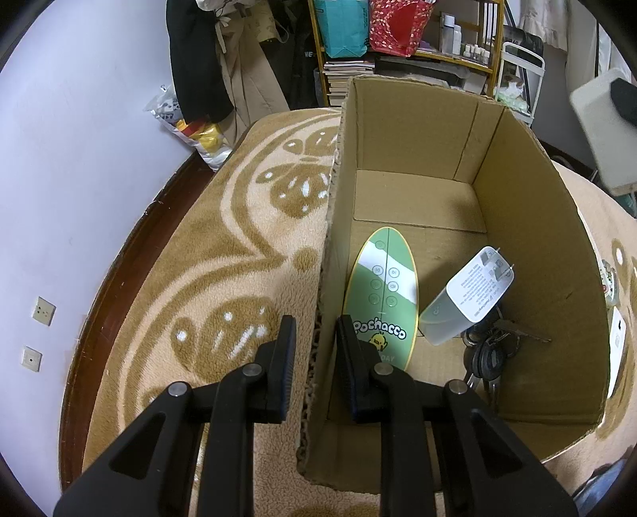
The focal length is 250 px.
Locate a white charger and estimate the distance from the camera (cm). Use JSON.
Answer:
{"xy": [474, 290], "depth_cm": 11.4}

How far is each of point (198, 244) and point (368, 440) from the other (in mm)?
256

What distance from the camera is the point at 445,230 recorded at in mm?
202

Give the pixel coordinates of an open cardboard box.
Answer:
[538,278]

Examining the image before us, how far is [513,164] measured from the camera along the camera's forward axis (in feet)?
0.462

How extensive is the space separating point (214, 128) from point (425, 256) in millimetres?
929

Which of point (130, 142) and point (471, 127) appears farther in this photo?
point (130, 142)

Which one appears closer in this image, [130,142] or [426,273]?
[426,273]

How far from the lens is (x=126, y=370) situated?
187 millimetres

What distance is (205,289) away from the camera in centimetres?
22.6

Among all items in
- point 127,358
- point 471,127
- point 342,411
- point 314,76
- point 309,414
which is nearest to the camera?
point 309,414

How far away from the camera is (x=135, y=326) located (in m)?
0.215

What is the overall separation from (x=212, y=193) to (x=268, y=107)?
73.5 centimetres

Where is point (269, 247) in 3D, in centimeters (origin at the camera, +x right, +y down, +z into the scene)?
(-4.5, -1.2, 24.1)

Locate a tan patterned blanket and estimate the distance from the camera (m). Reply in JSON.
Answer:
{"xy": [223, 255], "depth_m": 0.245}

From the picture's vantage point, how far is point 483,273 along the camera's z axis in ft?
0.388

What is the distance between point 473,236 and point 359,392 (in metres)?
0.193

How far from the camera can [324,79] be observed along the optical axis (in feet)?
2.544

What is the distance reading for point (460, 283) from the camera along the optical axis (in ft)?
0.387

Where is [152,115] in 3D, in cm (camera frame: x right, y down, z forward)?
(-65.6, -57.9, 69.9)
